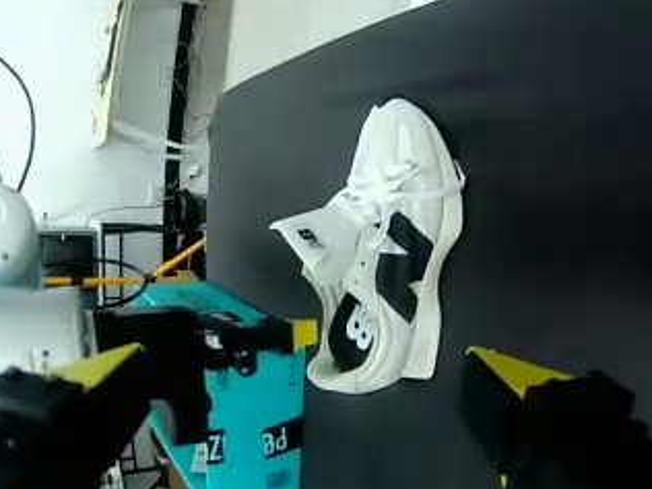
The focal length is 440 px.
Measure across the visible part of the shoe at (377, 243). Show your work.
True size ≈ 23.6 cm
Edges: (354, 150), (412, 378)
Apparent size = √((412 - 354)² + (378 - 150)²) = 235 px
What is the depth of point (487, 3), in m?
0.362
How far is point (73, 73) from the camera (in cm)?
290.0
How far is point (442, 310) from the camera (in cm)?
40.2
